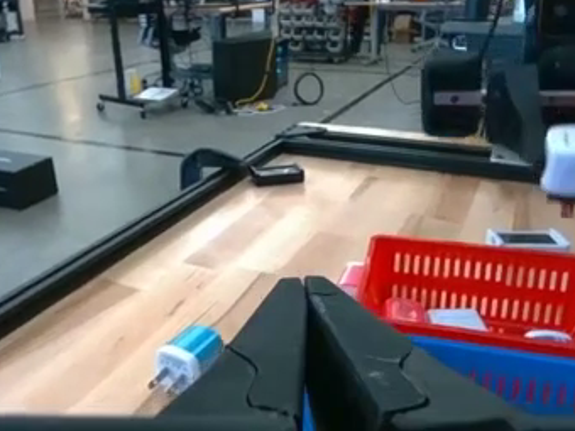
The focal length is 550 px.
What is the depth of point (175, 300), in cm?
44.1
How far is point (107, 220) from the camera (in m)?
2.594
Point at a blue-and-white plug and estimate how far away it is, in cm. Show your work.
Pixel: (190, 352)
Edges: (156, 386), (212, 329)
Apparent size = √((212 - 156)² + (386 - 329)²) = 80 px
Real size ≈ 4.8 cm
Distance from the camera = focal length · real size / apparent size = 550 · 4.8 / 80 = 33.0 cm
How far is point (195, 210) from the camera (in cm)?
60.9
